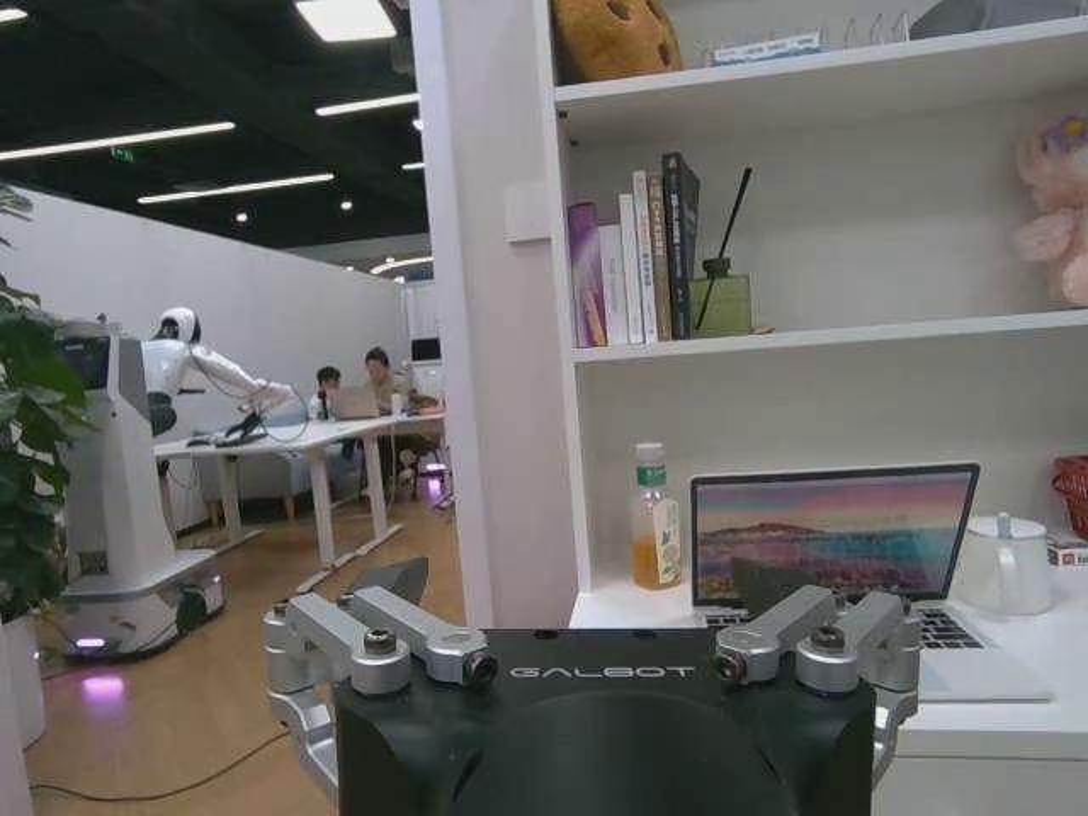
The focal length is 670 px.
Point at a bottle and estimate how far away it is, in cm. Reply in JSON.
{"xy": [655, 514], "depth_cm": 92.7}
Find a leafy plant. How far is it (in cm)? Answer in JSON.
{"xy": [43, 400], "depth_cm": 160.1}
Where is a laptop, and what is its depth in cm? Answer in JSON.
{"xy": [874, 527], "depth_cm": 74.7}
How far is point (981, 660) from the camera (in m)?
0.659
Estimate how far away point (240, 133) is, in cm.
578.9
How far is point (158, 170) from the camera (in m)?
5.909
